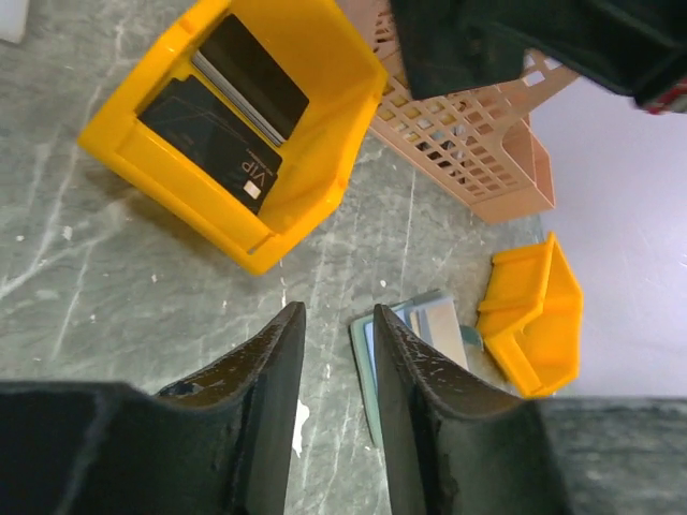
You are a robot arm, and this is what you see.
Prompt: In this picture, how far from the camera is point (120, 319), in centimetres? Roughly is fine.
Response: 22 cm, roughly.

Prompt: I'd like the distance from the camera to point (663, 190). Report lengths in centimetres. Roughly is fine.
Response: It's 67 cm away.

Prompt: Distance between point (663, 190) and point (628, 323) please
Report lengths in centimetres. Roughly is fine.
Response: Around 22 cm, point to point.

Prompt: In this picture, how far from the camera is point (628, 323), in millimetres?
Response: I'd say 693 mm.

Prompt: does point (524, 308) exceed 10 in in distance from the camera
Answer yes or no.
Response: yes

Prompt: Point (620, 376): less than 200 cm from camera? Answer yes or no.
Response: yes

